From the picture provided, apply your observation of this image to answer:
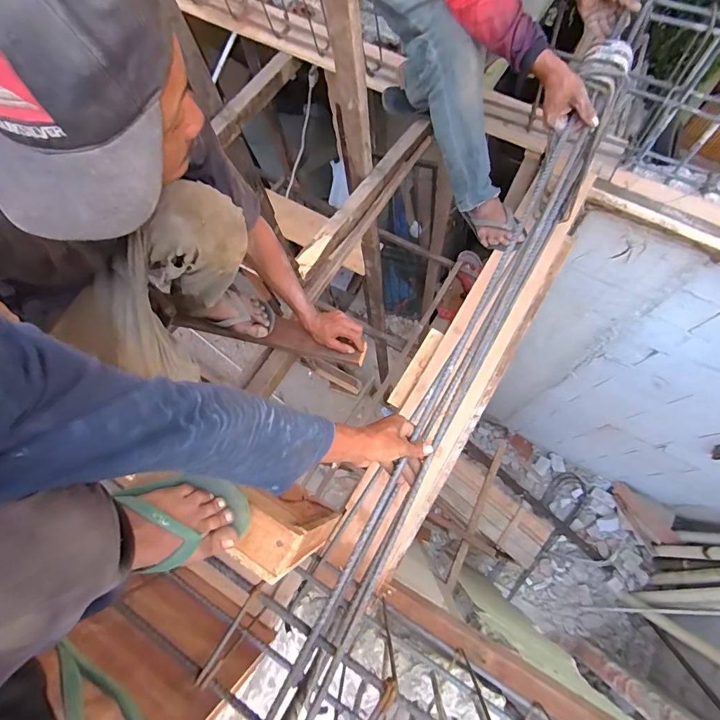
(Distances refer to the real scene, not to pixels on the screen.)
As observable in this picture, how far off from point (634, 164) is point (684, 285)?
53.9 centimetres

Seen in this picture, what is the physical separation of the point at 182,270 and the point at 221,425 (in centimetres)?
41.9

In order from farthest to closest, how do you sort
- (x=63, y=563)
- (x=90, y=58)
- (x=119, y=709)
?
(x=119, y=709) → (x=90, y=58) → (x=63, y=563)

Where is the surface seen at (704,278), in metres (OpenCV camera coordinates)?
(1.151, -0.271, 1.282)

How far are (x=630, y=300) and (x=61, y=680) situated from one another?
6.224 ft

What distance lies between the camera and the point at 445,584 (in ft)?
6.188

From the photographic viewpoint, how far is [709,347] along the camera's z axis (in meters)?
1.570

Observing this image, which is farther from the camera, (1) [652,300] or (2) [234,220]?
(1) [652,300]

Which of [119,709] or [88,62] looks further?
[119,709]

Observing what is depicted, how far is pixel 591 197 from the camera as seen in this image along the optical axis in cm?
114.0

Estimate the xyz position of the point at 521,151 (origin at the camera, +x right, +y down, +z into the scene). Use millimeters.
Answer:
(498, -635, 1222)

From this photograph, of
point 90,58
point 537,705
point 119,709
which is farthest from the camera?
point 537,705

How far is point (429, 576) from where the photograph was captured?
1.784 meters

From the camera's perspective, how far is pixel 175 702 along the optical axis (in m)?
0.531

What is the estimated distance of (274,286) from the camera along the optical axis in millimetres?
926

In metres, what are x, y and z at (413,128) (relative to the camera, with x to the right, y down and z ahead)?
(0.173, -0.727, 1.280)

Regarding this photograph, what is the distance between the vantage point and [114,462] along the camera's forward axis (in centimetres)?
23.2

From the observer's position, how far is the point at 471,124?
92.4cm

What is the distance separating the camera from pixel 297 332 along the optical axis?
1043 millimetres

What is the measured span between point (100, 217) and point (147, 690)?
1.900ft

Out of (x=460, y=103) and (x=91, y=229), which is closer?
(x=91, y=229)

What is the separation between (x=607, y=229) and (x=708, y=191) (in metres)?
0.260

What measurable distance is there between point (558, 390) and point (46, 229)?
276.7cm
